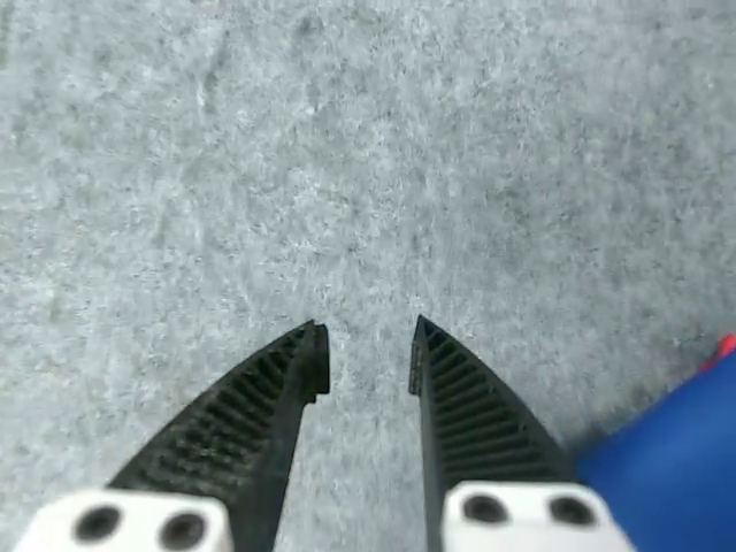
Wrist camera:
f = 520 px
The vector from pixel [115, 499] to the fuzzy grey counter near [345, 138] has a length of 0.14 m.
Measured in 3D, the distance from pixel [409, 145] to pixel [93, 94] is 0.12 m.
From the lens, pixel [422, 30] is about 0.18 m away.
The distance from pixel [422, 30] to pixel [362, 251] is 0.08 m.
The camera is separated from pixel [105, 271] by 0.20 m.
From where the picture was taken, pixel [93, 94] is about 0.19 m away.
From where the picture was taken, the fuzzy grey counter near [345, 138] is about 0.19 m away.
